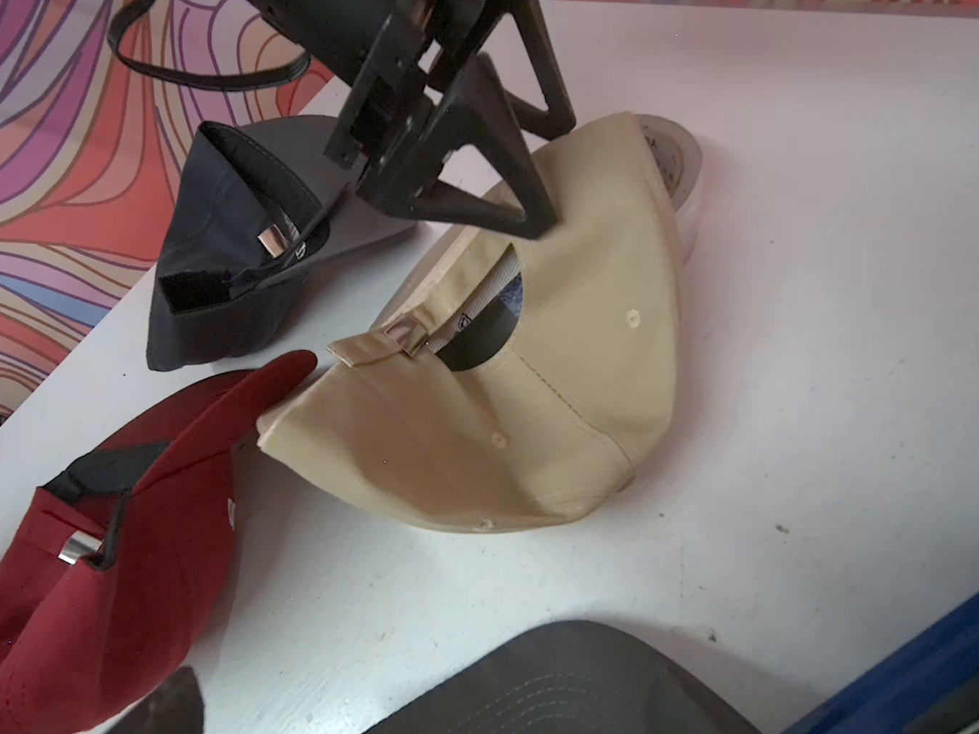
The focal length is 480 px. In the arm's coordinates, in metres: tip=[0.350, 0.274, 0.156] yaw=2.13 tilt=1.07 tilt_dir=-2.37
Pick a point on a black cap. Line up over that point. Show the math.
Black cap: pixel (225, 284)
Going straight down, the gripper lands at: (549, 722)
Error right in the picture ≈ -0.200 m
Error up in the picture ≈ 0.265 m
Picture right, in the arm's axes = (cos(yaw), sin(yaw)) = (cos(2.13), sin(2.13)) = (-0.531, 0.848)
Picture up, in the arm's axes = (-sin(yaw), cos(yaw)) = (-0.848, -0.531)
Move = error right * picture right + error up * picture up = -0.200 * (-0.531, 0.848) + 0.265 * (-0.848, -0.531) = (-0.119, -0.310) m
Goal = tip + move = (0.350, 0.274) + (-0.119, -0.310) = (0.231, -0.036) m
Distance to move = sqrt((-0.119)^2 + (-0.310)^2) = 0.332 m
Already lined up (within 0.02 m)? 0.332 >= 0.02, so no
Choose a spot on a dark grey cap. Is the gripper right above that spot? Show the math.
Dark grey cap: pixel (510, 720)
Going straight down, the gripper lands at: (549, 722)
Error right in the picture ≈ -0.017 m
Error up in the picture ≈ 0.001 m
Picture right, in the arm's axes = (cos(yaw), sin(yaw)) = (cos(2.13), sin(2.13)) = (-0.531, 0.848)
Picture up, in the arm's axes = (-sin(yaw), cos(yaw)) = (-0.848, -0.531)
Move = error right * picture right + error up * picture up = -0.017 * (-0.531, 0.848) + 0.001 * (-0.848, -0.531) = (0.008, -0.015) m
Goal = tip + move = (0.350, 0.274) + (0.008, -0.015) = (0.358, 0.259) m
Distance to move = sqrt(0.008^2 + (-0.015)^2) = 0.017 m
Lined up (within 0.02 m)? 0.017 < 0.02, so yes
